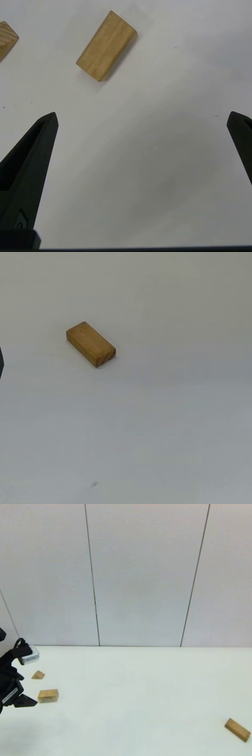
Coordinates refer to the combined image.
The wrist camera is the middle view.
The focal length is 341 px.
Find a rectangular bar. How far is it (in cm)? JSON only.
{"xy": [90, 344], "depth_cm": 39.2}
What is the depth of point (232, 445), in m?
0.329
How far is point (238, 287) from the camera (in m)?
0.497
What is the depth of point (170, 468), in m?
0.312
